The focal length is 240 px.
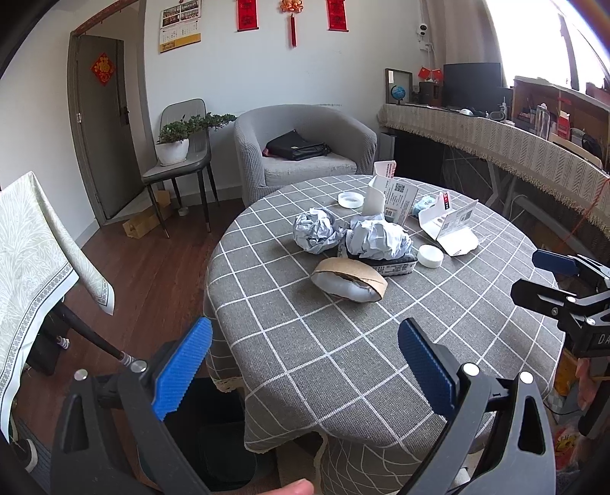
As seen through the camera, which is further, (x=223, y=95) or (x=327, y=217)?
(x=223, y=95)

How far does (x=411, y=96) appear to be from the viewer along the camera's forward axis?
1385 mm

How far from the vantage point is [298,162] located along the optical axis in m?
1.154

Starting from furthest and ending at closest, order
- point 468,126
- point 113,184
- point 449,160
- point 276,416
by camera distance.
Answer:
point 113,184 > point 449,160 > point 468,126 > point 276,416

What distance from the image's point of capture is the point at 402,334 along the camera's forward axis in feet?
0.334

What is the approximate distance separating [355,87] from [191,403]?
6.305 ft

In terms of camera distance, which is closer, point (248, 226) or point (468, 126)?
point (248, 226)

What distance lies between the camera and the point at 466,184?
1.303 m

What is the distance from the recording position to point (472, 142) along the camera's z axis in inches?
30.03

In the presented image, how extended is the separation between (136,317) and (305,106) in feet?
5.169

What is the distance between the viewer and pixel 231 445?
0.431m

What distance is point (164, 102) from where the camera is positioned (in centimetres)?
119.6

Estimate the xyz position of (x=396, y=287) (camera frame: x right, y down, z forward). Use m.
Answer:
(0.089, 0.033, 0.208)

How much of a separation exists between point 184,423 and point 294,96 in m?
1.797

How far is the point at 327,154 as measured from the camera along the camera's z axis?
127.7cm

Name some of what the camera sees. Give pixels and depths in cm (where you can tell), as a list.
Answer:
- potted plant (174,143): 110.0 cm
- grey checked cloth (343,362): 15.1 cm
- flattened cardboard roll (349,280): 18.9 cm
- grey armchair (311,169): 108.8 cm
- cloth-covered side table (34,244)
- small cardboard box (141,225): 134.5 cm

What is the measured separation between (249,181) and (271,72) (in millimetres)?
912

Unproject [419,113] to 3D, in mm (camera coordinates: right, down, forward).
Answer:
(689, -824, 1085)
